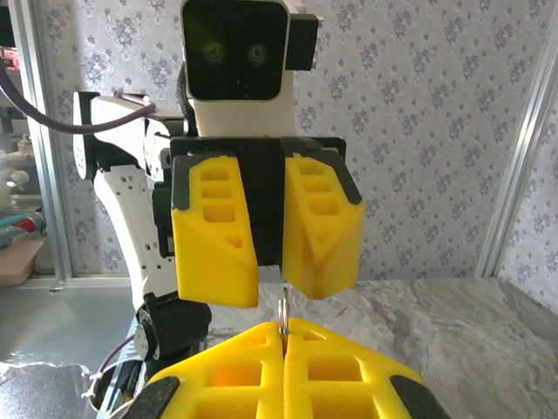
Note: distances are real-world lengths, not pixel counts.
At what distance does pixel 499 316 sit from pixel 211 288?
0.78m

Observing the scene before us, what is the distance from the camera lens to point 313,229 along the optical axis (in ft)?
0.38

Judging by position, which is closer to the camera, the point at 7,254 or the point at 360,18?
the point at 360,18

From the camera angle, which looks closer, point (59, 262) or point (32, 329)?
point (32, 329)

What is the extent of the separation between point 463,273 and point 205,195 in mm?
958

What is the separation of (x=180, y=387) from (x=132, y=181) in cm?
46.0

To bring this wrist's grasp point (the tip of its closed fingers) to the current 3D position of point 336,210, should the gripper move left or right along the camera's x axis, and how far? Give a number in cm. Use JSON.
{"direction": "right", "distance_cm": 2.0}

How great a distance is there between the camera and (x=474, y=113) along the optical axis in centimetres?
76.2

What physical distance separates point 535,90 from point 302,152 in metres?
0.86

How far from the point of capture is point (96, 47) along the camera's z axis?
0.60 meters

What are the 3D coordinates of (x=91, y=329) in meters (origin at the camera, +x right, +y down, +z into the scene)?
(-0.320, 0.203, 0.574)

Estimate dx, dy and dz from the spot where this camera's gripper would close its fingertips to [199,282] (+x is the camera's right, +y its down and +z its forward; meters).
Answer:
(-0.028, -0.012, 0.018)

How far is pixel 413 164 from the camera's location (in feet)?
2.56

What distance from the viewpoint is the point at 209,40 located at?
14.2cm

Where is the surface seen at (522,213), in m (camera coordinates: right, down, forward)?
(0.590, 0.009, 0.821)

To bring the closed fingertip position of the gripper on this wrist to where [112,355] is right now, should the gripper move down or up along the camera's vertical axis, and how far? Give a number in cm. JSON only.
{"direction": "down", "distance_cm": 18.3}

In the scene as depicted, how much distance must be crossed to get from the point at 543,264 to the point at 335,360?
91.2 centimetres

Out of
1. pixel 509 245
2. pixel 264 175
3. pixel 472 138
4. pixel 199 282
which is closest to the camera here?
pixel 199 282

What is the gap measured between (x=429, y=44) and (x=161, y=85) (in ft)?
1.79

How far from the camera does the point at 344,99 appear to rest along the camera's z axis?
2.316 feet

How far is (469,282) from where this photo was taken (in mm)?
819

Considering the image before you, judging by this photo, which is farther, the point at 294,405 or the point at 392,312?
the point at 392,312

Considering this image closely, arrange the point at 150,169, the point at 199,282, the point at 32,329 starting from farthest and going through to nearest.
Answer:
1. the point at 32,329
2. the point at 150,169
3. the point at 199,282

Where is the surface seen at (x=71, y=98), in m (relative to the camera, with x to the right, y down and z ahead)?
(-0.386, -0.207, 0.625)

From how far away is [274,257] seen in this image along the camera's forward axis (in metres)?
0.18

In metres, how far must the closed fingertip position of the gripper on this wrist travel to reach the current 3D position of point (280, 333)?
0.01

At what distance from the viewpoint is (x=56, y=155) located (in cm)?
64.6
